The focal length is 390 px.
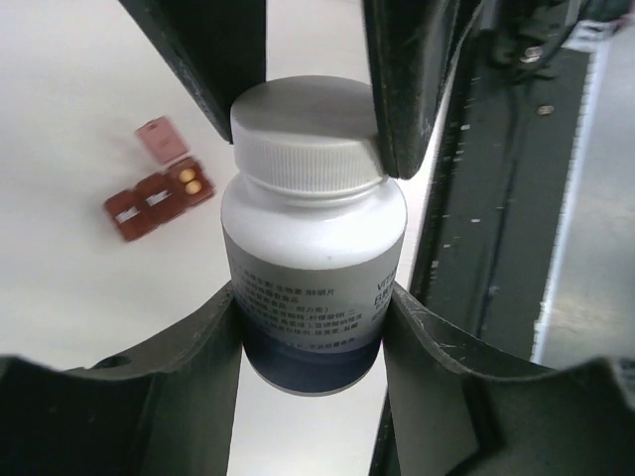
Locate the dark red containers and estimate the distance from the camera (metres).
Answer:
(158, 201), 0.319 metres

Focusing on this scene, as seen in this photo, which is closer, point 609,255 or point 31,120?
point 31,120

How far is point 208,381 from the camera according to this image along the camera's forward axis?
0.095 m

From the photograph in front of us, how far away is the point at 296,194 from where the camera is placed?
0.084 meters

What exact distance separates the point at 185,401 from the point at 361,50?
0.360 m

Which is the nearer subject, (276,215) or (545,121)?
(276,215)

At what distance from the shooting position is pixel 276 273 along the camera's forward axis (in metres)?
0.095

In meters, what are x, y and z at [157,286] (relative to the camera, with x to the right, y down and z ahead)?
(-0.145, 0.040, 0.341)

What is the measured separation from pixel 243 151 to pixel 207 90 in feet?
0.053

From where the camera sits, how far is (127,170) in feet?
1.105

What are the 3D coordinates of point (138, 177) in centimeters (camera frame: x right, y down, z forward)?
(-16.0, -5.6, 33.8)

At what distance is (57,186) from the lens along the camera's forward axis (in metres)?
0.330

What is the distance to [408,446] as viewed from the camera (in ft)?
0.328

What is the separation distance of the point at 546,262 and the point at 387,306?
331mm

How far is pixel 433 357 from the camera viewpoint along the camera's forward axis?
0.077 m

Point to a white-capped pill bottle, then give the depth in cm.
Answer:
(313,258), 9.0 cm

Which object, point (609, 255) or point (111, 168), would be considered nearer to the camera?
point (111, 168)

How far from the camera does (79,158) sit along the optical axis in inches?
13.06

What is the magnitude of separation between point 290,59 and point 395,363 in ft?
1.039
